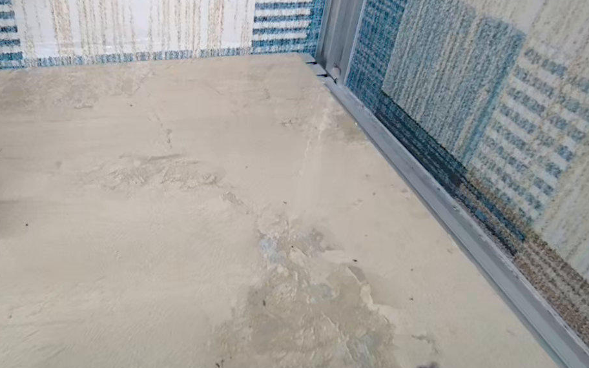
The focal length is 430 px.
Operator: 60 centimetres — is pixel (526, 245) closer than that to the camera? Answer yes or no.
Robot: Yes
Operator: Let me know the depth of pixel (122, 50). No need to be exact. Answer in a sentence.
Robot: The distance between the lens and pixel (122, 50) is 45 centimetres.
Operator: Out of pixel (8, 356) and pixel (122, 199), which one is the farther away? Answer in a sentence.
Robot: Seen from the camera, of pixel (8, 356) and pixel (122, 199) the further one is pixel (122, 199).
